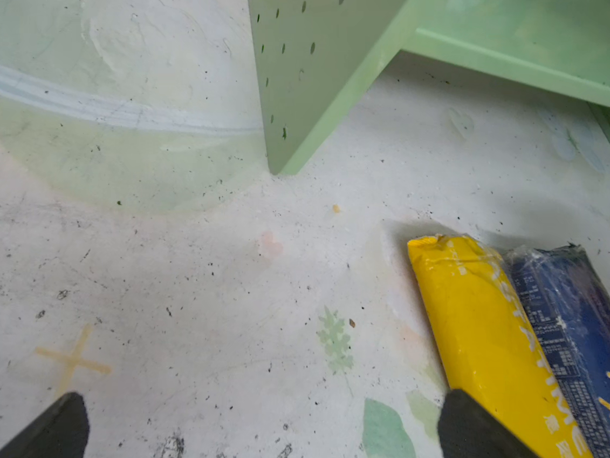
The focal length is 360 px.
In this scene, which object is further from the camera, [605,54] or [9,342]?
[605,54]

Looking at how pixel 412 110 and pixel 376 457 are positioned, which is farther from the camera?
pixel 412 110

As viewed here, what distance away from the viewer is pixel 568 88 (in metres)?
0.206

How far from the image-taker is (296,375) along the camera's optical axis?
20.7 cm

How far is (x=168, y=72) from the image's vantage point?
0.237m

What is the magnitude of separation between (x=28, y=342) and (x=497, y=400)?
25.0cm

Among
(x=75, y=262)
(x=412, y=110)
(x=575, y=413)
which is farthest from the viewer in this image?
(x=412, y=110)

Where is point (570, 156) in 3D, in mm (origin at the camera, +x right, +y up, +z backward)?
(302, 80, -451)

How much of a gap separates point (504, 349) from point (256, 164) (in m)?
0.190

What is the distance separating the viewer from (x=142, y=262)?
0.616ft

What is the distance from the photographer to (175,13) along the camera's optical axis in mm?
258

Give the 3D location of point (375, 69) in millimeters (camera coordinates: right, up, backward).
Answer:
(30, 67, -163)

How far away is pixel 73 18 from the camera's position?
0.217 m

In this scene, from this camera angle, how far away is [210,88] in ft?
0.814

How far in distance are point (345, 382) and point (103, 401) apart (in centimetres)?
12.9

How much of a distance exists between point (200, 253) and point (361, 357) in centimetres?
11.3

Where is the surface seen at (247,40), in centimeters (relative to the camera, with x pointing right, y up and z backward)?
(-4.8, 14.3, -28.3)

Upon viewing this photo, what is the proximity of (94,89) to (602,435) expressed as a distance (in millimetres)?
377

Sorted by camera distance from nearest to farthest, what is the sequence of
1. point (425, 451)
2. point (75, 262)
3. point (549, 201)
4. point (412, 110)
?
point (75, 262), point (425, 451), point (412, 110), point (549, 201)

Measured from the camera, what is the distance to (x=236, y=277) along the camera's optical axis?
0.687ft

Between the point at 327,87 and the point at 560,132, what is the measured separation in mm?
404

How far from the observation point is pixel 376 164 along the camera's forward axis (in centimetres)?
29.8

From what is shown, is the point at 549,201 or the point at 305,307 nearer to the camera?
the point at 305,307
